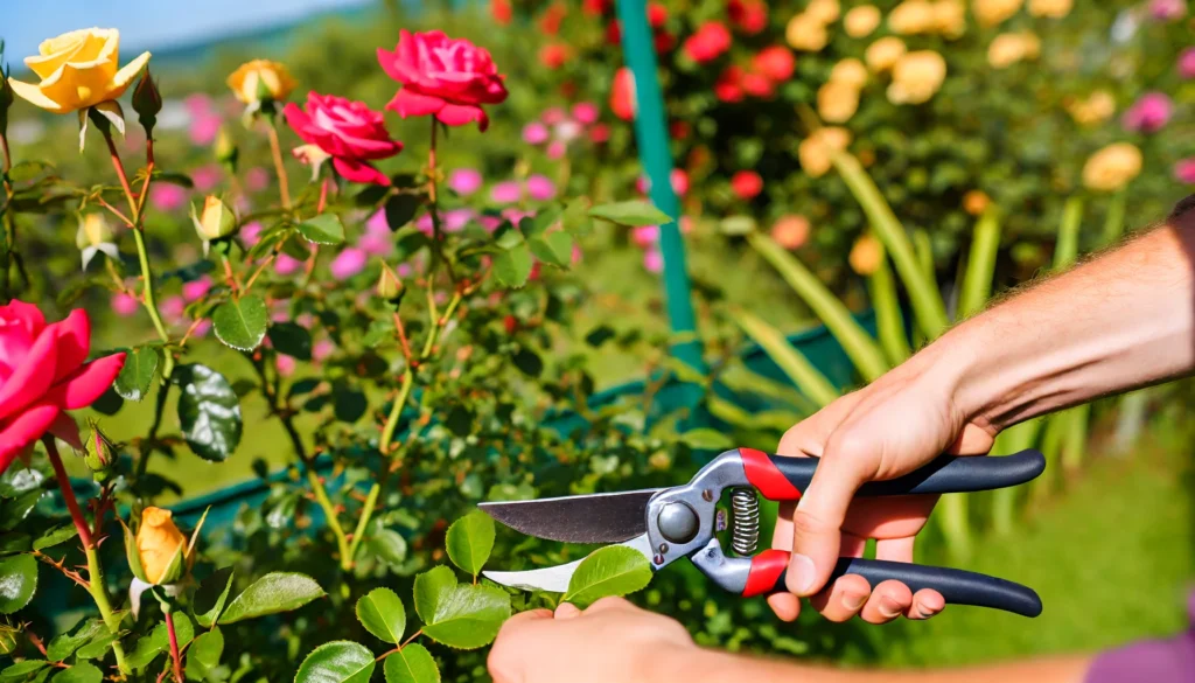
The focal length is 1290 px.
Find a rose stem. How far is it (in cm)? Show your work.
Position in the image: (88, 549)
Edges: (47, 434), (126, 671)
Size in the image = sqrt((126 - 47)**2 + (671 - 434)**2) = 250 px
Actual size ~ 8.2 cm
Distance from the camera = focal length * actual size / size in the image = 1290 * 8.2 / 250 = 42.3 cm
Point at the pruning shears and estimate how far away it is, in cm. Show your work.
Position in the image: (766, 569)
Edges: (480, 506), (1043, 468)
Size in the image = sqrt((1043 - 480)**2 + (506 - 468)**2) = 564 px
Actual size ~ 21.3 cm
Distance from the camera = focal length * actual size / size in the image = 1290 * 21.3 / 564 = 48.7 cm
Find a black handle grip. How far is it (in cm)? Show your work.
Position in the image: (926, 475)
Edges: (748, 478), (1045, 468)
Size in the image = sqrt((1045 - 748)**2 + (478 - 468)**2) = 297 px
Actual size ~ 11.2 cm
Distance from the camera = focal length * actual size / size in the image = 1290 * 11.2 / 297 = 48.6 cm
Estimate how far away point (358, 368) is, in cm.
60.6
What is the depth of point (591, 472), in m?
0.583
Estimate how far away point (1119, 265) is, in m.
0.529
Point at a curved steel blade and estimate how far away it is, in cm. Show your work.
Position in the image: (577, 515)
Edges: (481, 507), (645, 515)
Size in the image = sqrt((645 - 481)**2 + (515 - 507)**2) = 164 px
Actual size ~ 6.2 cm
Distance from the camera = focal length * actual size / size in the image = 1290 * 6.2 / 164 = 48.8 cm
